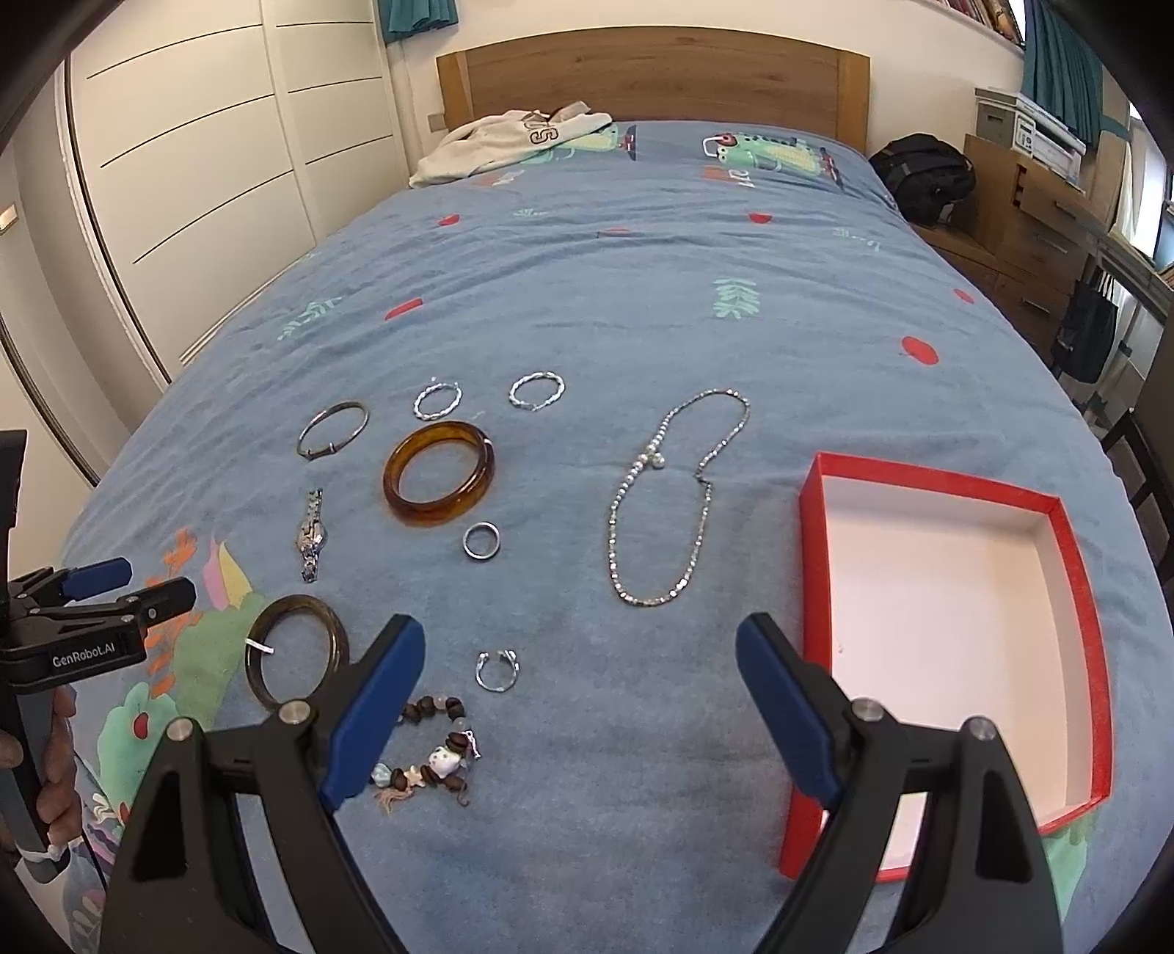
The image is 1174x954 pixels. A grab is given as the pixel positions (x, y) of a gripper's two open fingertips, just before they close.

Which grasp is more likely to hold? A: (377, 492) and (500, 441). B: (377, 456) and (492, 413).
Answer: A

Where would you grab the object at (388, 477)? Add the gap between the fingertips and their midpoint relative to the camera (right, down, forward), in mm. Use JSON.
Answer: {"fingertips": [[377, 502], [499, 439]], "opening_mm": 90, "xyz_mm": [-91, -15, 279]}

